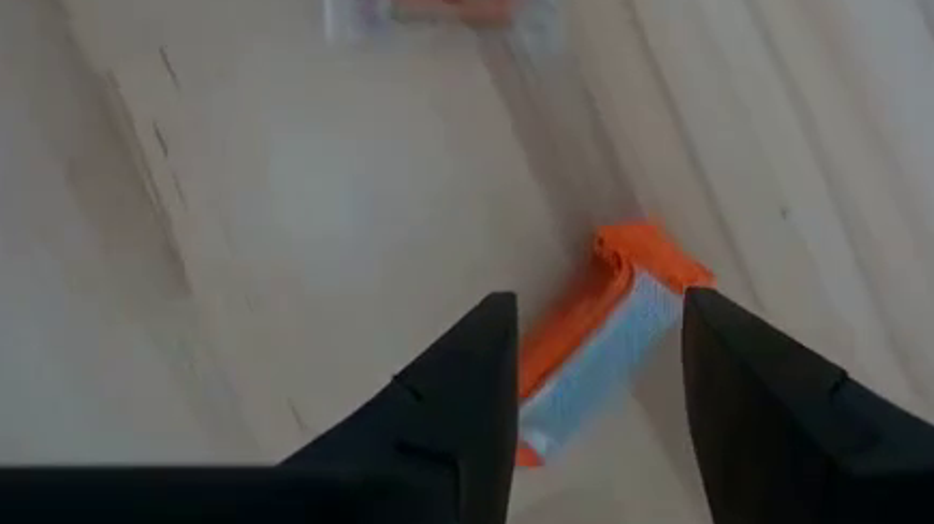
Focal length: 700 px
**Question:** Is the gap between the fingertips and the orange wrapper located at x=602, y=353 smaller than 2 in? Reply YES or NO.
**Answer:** NO.

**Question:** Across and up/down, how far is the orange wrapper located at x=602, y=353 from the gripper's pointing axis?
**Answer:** Right by 0.6 in, then down by 2.4 in.

